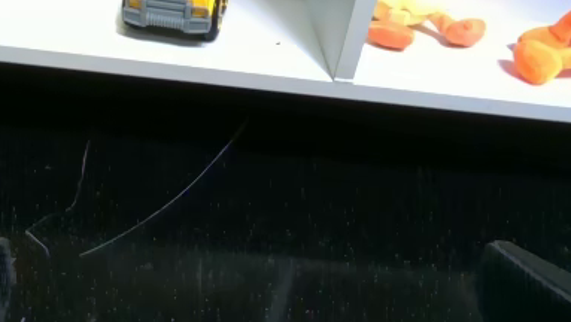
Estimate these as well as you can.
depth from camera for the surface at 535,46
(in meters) About 0.360 meters.
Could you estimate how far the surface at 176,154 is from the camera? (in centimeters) Close to 36.5 centimeters.
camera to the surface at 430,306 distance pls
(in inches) About 12.0 inches.
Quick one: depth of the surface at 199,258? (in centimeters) 29.3 centimeters or so.
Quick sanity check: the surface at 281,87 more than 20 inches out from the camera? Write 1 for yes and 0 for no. 0
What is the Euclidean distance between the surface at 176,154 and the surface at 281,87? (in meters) My estimate is 0.110 meters.
